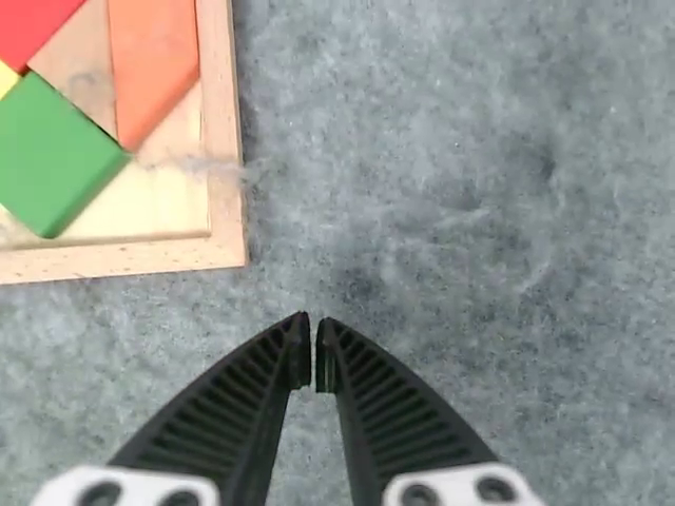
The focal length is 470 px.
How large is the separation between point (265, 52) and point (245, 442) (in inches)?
4.78

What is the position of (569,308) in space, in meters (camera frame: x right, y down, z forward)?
(0.074, 0.018, 0.161)

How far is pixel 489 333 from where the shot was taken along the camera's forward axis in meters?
0.158

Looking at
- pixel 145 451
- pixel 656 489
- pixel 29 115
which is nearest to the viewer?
pixel 145 451

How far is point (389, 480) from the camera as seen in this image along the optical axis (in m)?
0.079

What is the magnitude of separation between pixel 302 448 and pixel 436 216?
0.086 metres

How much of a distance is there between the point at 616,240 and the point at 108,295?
0.550 ft

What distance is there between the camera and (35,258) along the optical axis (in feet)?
0.462

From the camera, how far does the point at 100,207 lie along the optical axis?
14.8 cm

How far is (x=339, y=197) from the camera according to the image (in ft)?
0.512

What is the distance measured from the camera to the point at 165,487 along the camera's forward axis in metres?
0.072

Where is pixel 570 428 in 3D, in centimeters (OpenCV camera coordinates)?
(7.4, 5.9, 16.0)

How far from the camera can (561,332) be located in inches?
6.31

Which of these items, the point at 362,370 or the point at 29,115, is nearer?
the point at 362,370

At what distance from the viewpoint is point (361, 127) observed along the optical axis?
157 mm

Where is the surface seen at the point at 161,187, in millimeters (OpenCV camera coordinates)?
(-57, -21, 147)

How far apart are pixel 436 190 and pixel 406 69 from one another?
0.041 metres

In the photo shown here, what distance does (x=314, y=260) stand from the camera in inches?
6.10

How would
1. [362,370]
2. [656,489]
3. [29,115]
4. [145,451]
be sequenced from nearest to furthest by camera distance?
[145,451] → [362,370] → [29,115] → [656,489]

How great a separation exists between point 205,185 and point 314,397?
0.075 m

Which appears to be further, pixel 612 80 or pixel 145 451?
pixel 612 80

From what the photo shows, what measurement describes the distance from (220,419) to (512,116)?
13.0cm

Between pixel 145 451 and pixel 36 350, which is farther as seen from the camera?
pixel 36 350
